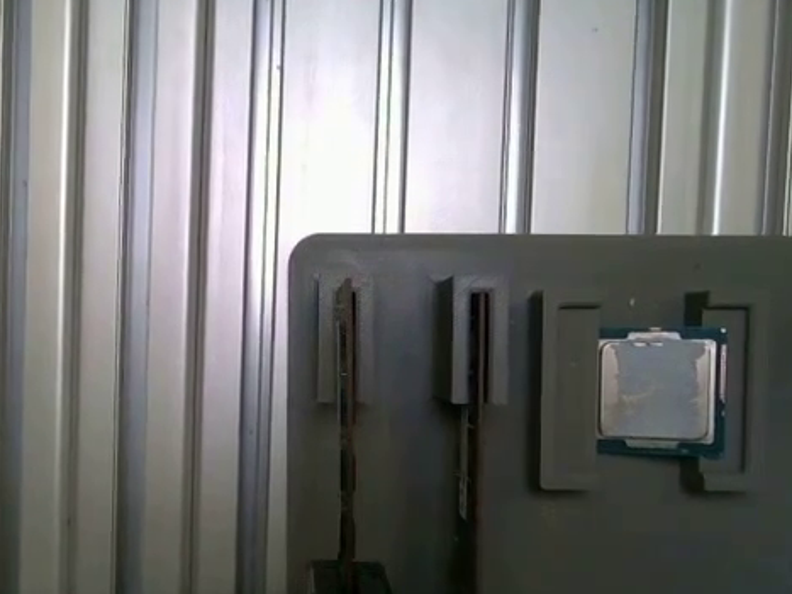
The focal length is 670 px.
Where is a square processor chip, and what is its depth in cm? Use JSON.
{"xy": [660, 375], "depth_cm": 19.0}
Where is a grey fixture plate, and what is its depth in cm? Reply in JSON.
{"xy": [682, 571], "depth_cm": 20.1}
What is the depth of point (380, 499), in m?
0.201
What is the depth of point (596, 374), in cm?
19.2
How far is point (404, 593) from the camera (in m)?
0.202
